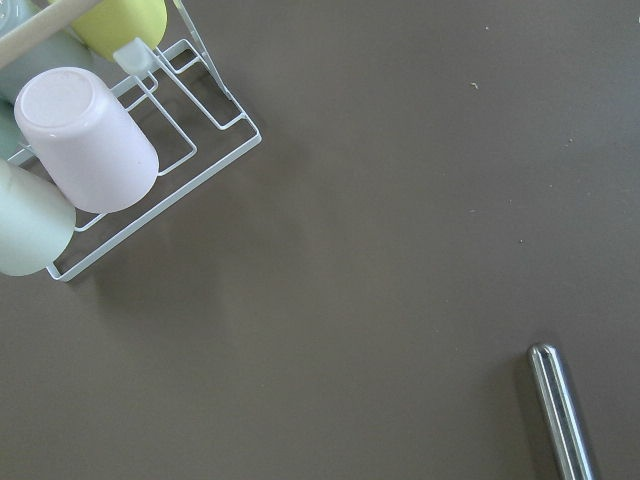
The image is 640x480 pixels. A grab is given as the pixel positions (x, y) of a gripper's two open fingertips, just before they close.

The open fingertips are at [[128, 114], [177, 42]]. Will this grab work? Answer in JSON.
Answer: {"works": true}

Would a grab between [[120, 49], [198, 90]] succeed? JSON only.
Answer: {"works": true}

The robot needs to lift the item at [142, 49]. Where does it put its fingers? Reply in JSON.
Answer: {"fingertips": [[122, 100], [164, 45]]}

